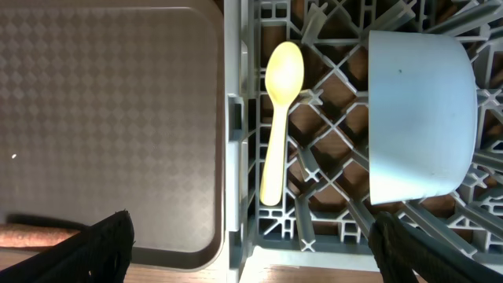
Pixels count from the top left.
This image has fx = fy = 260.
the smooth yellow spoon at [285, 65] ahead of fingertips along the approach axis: 5.8 in
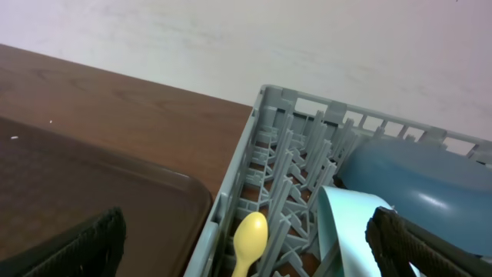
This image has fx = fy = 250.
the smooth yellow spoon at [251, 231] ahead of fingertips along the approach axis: 4.4 in
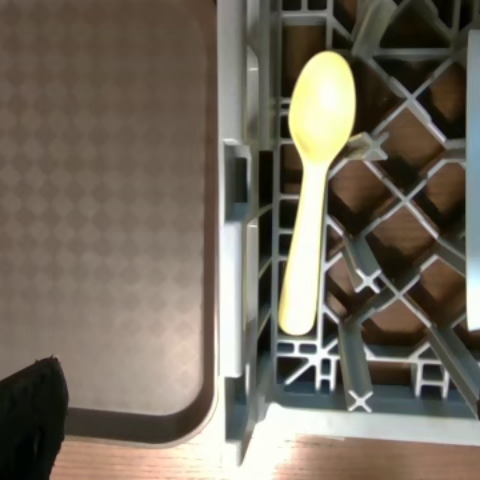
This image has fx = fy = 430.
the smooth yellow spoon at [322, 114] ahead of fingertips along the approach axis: 5.7 in
